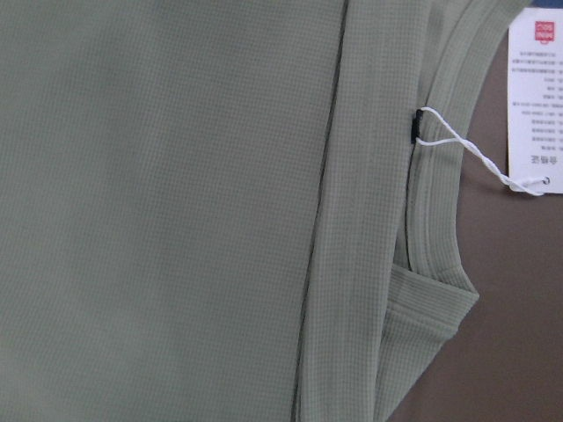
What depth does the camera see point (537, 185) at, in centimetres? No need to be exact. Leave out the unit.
21

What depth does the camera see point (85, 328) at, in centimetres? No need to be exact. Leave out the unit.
20

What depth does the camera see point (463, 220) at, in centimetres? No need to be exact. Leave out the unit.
21

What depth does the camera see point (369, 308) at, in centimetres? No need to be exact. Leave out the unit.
20

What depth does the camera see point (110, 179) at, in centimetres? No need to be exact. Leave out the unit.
21

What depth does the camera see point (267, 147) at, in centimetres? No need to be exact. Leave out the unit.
21

